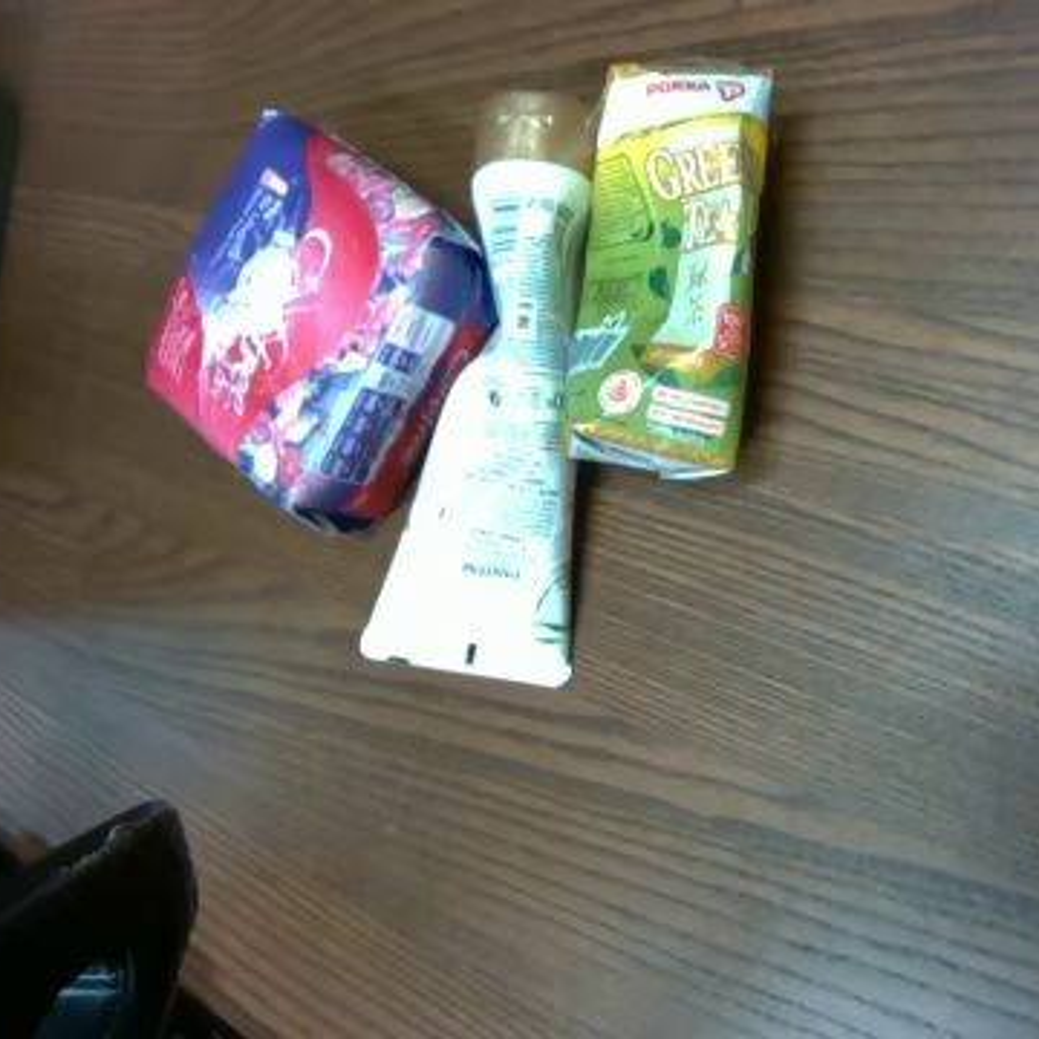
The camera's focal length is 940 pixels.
**Question:** If this photo were placed immediately to the right of another photo, would the packet @ (682, 142) be closer to the join than to this photo's outer edge?
**Answer:** no

**Question:** If the cream tube were packed so it is in the same image column as the packet @ (682, 142), would that mean pushing it left?
**Answer:** no

**Question:** A caption banner slides in from one edge of the photo. From which edge, top or bottom, must it come to cover the packet @ (682, 142) before the cream tube?
**Answer:** top

